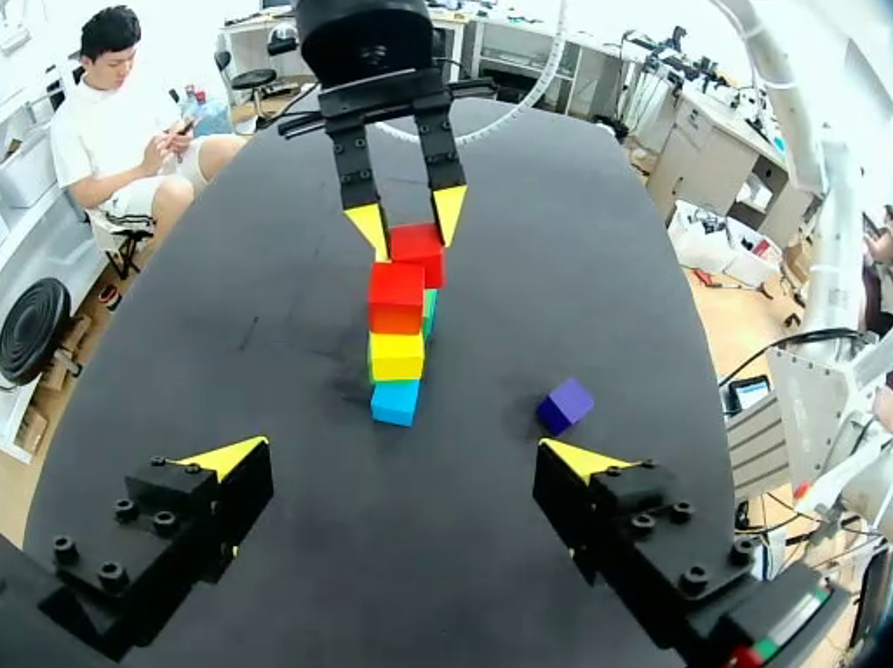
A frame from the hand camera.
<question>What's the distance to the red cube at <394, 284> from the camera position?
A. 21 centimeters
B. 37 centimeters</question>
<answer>A</answer>
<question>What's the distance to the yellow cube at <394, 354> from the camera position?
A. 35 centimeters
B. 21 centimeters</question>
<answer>B</answer>
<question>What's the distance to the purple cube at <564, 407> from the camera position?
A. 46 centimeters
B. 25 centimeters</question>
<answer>B</answer>
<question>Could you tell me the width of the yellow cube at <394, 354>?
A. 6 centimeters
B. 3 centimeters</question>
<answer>B</answer>
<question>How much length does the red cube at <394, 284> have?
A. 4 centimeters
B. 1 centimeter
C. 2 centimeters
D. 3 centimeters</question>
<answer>A</answer>
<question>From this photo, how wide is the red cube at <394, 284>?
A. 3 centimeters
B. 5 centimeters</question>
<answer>A</answer>
